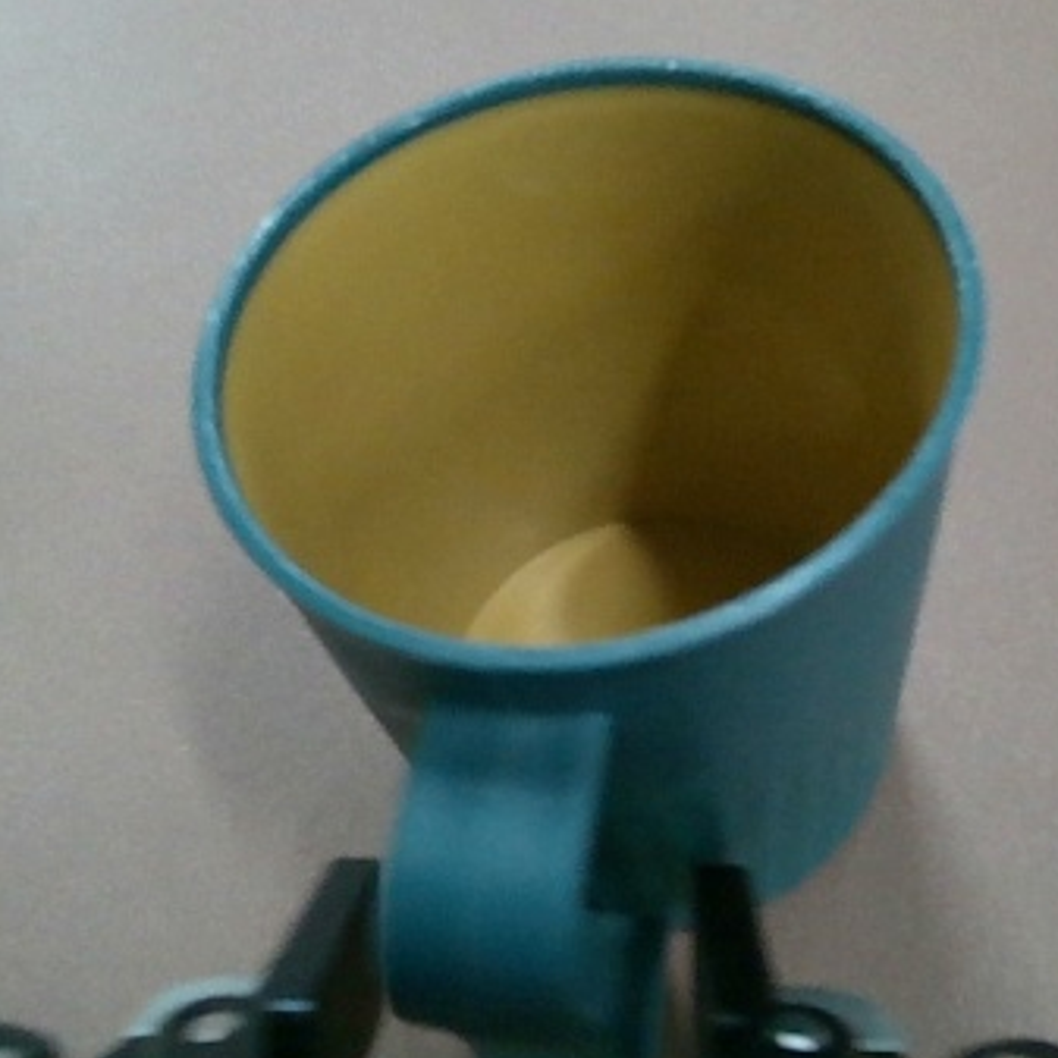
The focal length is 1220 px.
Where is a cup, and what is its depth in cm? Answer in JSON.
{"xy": [582, 387], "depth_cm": 18.6}
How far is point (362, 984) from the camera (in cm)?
15.4
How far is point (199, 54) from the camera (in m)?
0.331
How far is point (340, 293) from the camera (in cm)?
14.7
